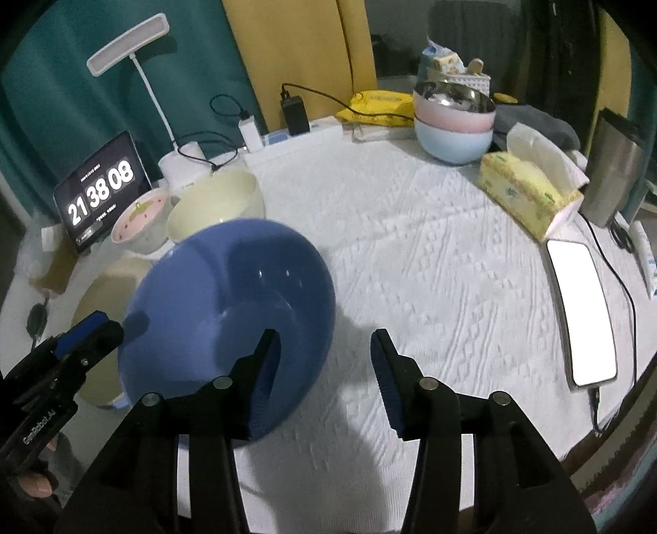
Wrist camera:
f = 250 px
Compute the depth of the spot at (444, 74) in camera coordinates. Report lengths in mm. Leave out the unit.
297
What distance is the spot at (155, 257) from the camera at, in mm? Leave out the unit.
317
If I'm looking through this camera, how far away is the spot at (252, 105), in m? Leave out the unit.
0.414
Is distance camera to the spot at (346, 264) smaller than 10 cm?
no
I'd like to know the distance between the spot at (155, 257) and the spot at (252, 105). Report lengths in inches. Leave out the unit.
13.4
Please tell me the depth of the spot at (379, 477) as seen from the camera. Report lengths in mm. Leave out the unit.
128
